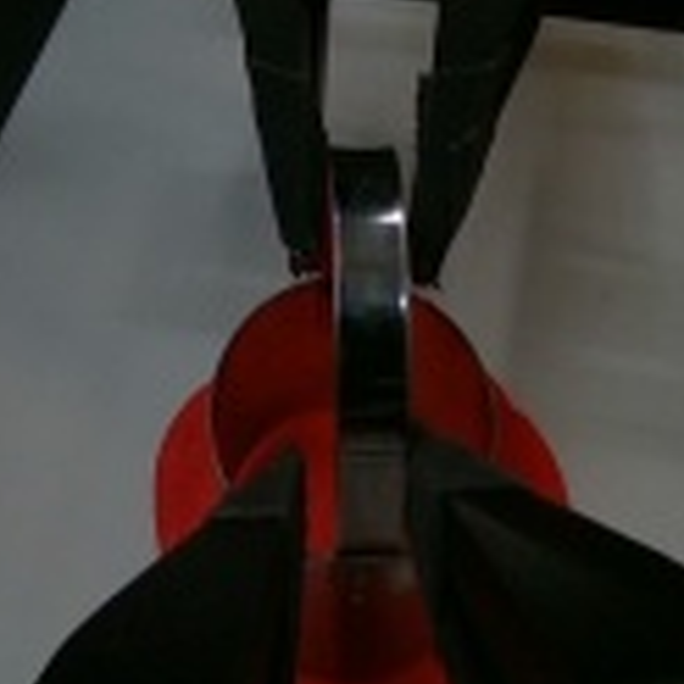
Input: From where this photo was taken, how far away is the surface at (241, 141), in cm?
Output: 26.2cm
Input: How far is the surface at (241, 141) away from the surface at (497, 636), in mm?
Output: 186mm
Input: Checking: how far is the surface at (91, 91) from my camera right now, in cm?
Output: 27.4cm
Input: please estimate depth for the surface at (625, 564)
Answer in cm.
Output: 9.3cm
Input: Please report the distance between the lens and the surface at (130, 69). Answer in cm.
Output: 28.0cm
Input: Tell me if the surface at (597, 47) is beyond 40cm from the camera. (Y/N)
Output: N
